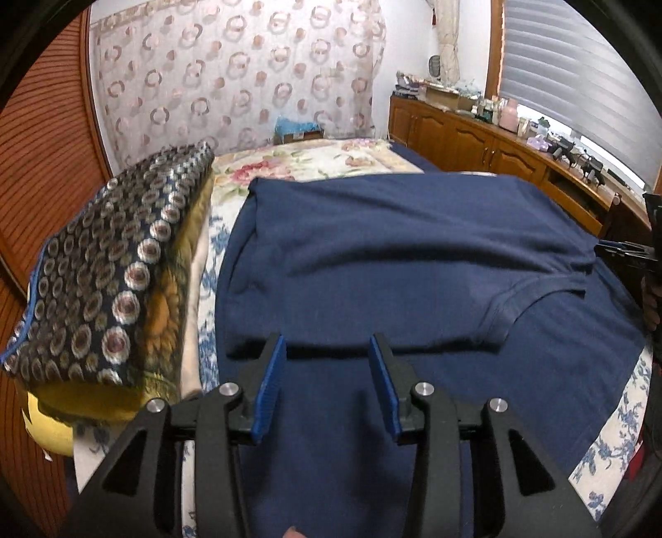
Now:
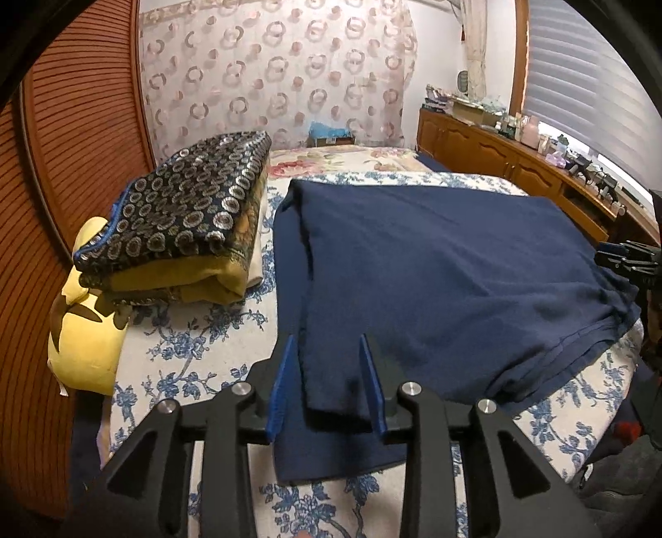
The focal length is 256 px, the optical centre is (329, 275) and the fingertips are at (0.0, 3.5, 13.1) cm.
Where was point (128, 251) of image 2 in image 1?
[34, 376]
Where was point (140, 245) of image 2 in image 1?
[41, 372]
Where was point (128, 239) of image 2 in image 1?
[32, 358]
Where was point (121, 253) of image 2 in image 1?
[30, 374]
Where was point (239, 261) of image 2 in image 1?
[158, 390]
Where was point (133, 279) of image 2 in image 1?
[56, 400]
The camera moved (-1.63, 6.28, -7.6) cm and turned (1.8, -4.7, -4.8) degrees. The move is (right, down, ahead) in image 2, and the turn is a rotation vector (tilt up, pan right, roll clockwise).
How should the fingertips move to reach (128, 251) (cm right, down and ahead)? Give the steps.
In image 1: (34, 376)
Lens distortion: too large to triangulate
Depth ≈ 14.4 cm
Right of the camera ≈ -14.7 cm
Down from the camera ≈ -1.7 cm
From the fingertips = (right, down, depth) - fingertips = (-14.7, -1.7, 14.4) - (0.0, 3.5, 13.1) = (-14.7, -5.2, 1.3) cm
Between the fingers? no
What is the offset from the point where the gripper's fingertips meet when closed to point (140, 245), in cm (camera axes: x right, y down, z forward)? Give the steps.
In image 1: (41, 372)
Lens distortion: too large to triangulate
Depth ≈ 14.5 cm
Right of the camera ≈ -13.5 cm
Down from the camera ≈ -2.1 cm
From the fingertips = (right, down, depth) - fingertips = (-13.5, -2.1, 14.5) - (0.0, 3.5, 13.1) = (-13.5, -5.6, 1.4) cm
Between the fingers? no
